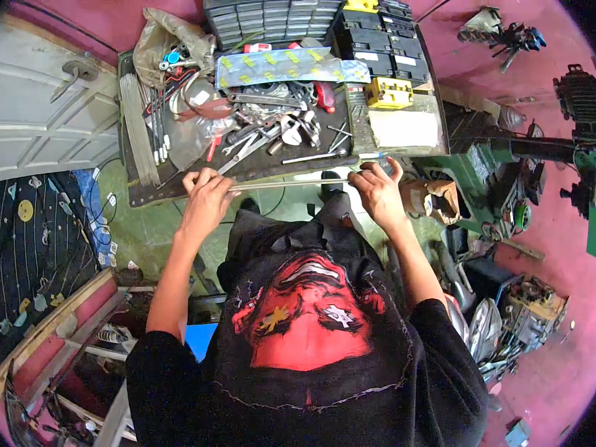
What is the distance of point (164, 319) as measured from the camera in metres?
0.345

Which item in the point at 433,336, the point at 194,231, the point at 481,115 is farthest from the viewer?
the point at 481,115

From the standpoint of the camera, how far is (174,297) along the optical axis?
36.1 cm

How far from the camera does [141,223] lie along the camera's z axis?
126.0 cm

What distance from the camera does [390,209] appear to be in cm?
40.8

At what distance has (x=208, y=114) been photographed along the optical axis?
0.452m

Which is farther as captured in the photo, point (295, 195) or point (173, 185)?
point (295, 195)

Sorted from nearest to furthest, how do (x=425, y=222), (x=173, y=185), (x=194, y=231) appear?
(x=194, y=231) < (x=173, y=185) < (x=425, y=222)

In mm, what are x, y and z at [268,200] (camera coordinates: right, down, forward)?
(-174, -132, 1332)

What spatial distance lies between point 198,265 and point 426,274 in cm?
131.7

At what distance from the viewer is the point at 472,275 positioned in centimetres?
149.9

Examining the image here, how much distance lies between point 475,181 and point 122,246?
87.02 inches

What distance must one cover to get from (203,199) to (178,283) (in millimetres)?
162

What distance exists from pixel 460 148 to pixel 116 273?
2.257 meters

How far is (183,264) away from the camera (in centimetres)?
37.9

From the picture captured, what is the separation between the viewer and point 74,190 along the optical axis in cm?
103.0

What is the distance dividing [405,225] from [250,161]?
387 mm

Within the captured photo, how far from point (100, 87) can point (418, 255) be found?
1000 mm

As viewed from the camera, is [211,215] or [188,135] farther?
[188,135]

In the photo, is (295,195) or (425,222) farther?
(425,222)

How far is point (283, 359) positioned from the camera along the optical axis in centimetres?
20.9

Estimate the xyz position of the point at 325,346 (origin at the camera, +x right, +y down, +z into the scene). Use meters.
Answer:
(0.031, 0.130, 0.217)

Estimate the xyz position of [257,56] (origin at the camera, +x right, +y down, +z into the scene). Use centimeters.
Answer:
(-9.3, -40.7, 44.6)
